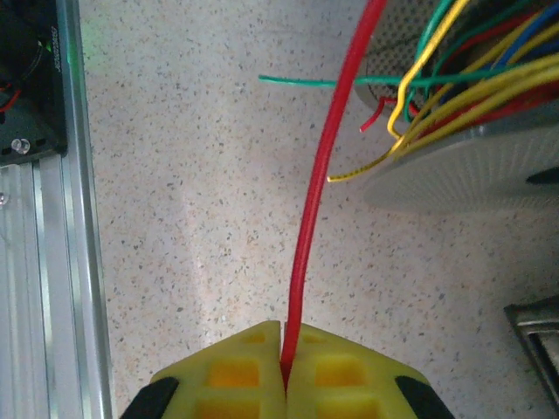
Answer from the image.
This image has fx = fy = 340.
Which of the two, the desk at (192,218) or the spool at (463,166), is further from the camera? The desk
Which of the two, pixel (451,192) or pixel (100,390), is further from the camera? Pixel (100,390)
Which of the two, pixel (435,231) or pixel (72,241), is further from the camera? Pixel (72,241)
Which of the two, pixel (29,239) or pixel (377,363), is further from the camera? Pixel (29,239)
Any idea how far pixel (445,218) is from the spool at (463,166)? About 140 mm
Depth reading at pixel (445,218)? About 242 mm
